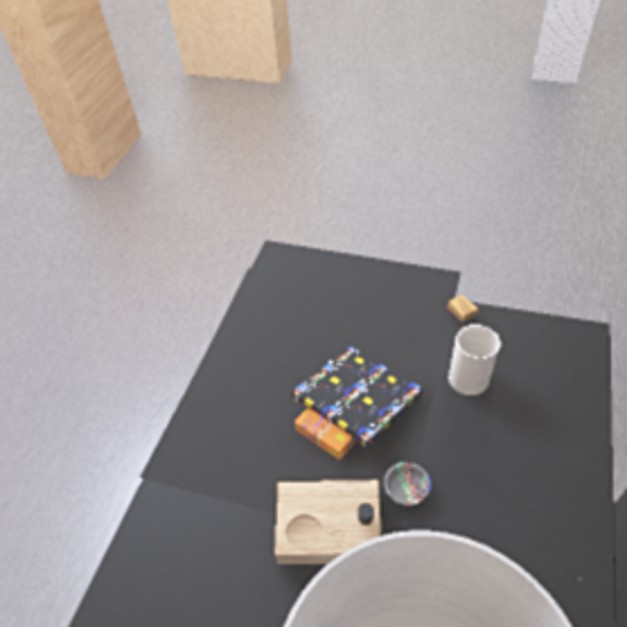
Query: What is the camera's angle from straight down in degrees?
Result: 43
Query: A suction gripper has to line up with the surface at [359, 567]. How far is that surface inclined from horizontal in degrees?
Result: 88
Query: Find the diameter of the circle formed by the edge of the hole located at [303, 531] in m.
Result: 0.04
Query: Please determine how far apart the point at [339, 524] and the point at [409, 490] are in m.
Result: 0.10
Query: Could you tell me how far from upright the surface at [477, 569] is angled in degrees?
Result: 2
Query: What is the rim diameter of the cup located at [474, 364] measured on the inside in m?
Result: 0.05
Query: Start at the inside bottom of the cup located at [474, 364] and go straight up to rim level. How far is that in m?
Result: 0.07
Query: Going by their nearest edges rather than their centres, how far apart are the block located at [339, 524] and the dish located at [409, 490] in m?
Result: 0.01
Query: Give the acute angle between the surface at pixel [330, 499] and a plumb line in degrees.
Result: 90
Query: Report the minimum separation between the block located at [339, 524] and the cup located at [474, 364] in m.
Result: 0.19
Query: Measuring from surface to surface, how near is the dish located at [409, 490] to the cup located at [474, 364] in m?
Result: 0.14
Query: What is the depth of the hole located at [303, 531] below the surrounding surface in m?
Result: 0.01
